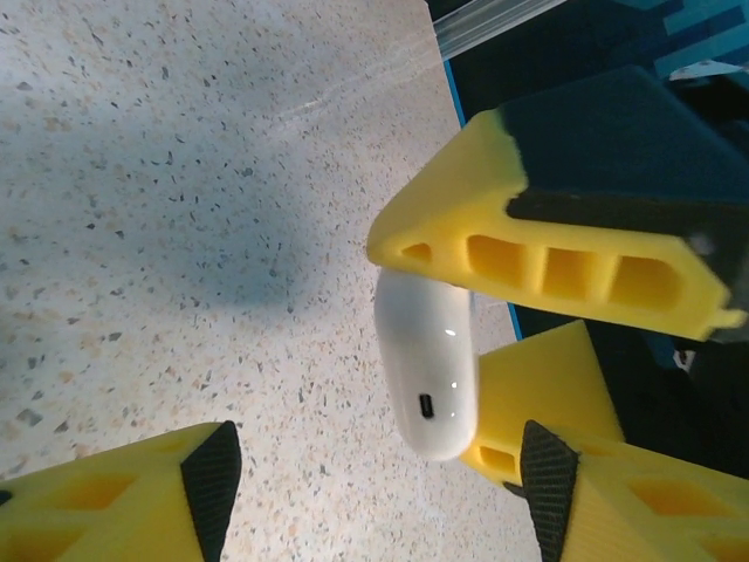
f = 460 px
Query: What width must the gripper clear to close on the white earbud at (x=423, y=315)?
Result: I'd put it at 2.0 cm.
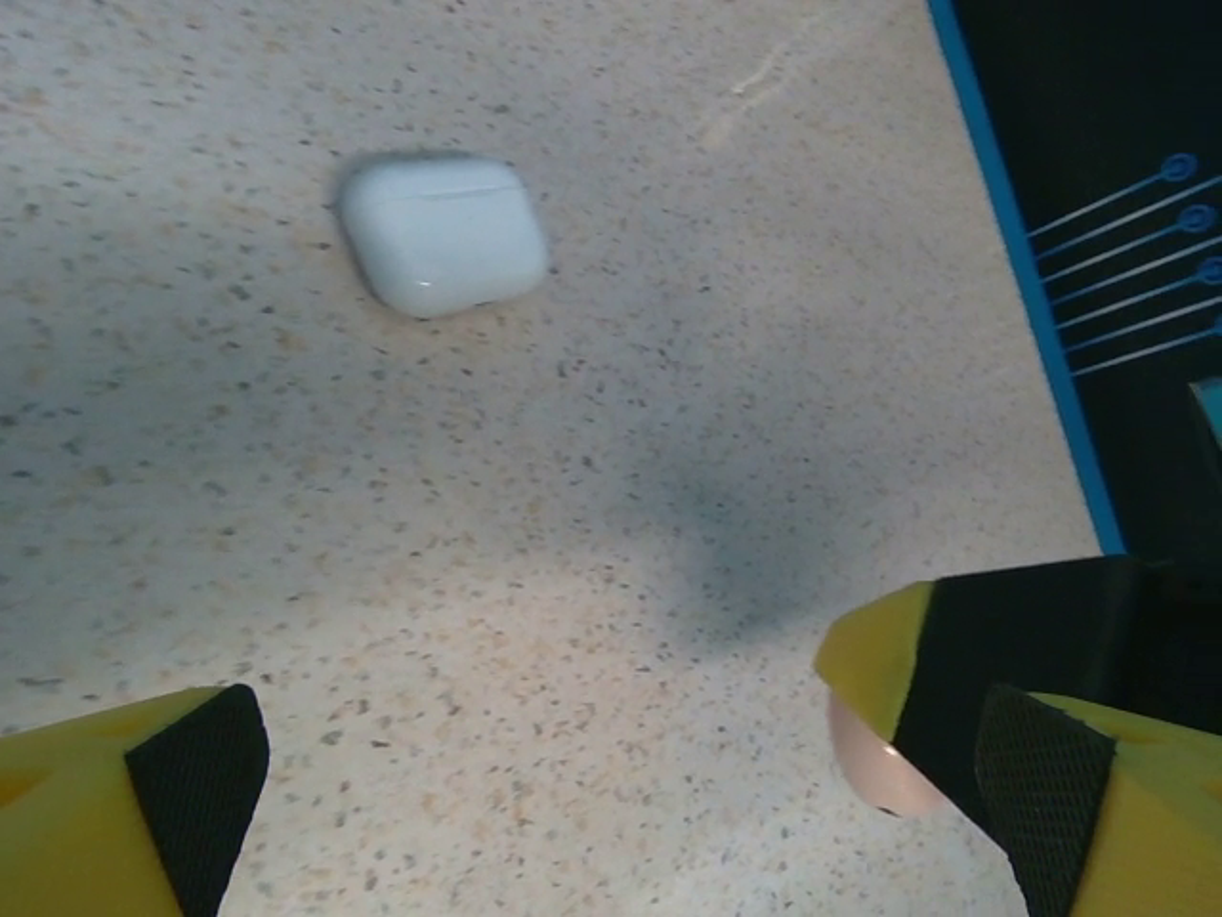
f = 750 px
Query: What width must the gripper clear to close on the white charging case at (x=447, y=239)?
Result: I'd put it at 5.6 cm.
